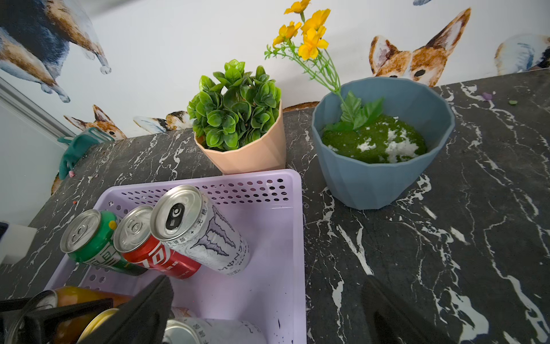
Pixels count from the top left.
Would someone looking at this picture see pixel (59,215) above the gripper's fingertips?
yes
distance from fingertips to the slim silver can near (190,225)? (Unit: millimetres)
106 millimetres
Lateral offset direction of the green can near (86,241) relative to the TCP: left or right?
left
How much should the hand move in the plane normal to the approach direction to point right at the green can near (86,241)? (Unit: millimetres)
226 millimetres left, then 89 millimetres down
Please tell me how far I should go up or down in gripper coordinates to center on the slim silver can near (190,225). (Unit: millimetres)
28 millimetres down
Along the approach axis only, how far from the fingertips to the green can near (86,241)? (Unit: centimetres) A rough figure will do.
12 centimetres
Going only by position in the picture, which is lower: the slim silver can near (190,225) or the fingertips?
the fingertips
